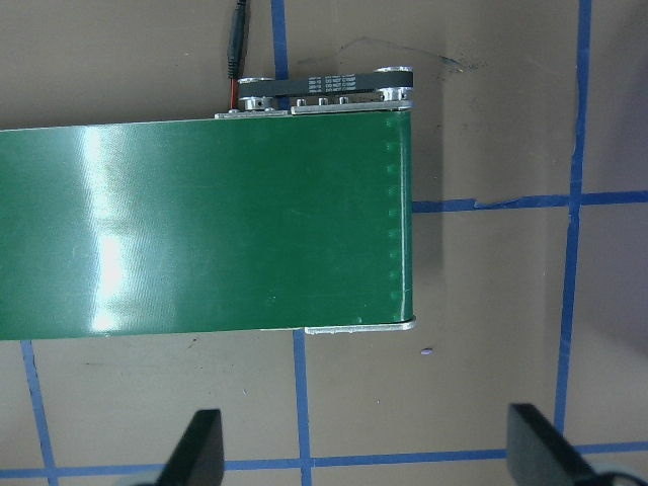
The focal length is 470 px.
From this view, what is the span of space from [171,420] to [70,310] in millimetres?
155

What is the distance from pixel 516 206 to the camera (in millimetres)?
389

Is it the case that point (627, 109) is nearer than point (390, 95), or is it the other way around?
point (390, 95)

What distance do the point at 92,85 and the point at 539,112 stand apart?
1.163 feet

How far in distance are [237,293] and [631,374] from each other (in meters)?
0.36

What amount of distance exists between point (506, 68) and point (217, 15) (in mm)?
228

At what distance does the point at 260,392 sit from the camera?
42.4cm

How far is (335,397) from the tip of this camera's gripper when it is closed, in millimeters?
279

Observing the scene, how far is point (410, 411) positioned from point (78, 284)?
11.76 inches

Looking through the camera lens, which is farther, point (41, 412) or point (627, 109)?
point (41, 412)

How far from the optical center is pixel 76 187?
322mm

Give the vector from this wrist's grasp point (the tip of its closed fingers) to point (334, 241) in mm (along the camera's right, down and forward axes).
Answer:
(-8, -59, 168)

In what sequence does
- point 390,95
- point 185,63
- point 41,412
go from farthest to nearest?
1. point 41,412
2. point 185,63
3. point 390,95

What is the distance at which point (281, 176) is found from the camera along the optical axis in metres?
0.32

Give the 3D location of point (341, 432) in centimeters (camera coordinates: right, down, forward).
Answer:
(1.1, 17.9, 43.3)

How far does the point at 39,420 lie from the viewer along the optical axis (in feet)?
1.41

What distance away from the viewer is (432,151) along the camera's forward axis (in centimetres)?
37.9

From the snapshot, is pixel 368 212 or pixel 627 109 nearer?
pixel 368 212

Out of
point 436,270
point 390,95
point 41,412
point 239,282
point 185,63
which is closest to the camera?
point 390,95

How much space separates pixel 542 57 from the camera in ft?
1.20

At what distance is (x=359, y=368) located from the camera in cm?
42.0

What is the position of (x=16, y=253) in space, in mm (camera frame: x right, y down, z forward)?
(-222, 10, 330)

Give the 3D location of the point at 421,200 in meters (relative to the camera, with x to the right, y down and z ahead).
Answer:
(0.076, -0.032, 0.388)

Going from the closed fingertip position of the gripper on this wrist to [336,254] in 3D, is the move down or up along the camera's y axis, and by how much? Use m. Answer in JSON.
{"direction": "up", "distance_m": 0.050}

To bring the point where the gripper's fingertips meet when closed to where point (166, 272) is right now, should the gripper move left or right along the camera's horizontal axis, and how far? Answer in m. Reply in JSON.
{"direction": "left", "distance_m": 0.127}

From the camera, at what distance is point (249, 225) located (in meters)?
0.33

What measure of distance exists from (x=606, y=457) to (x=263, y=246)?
1.264 feet
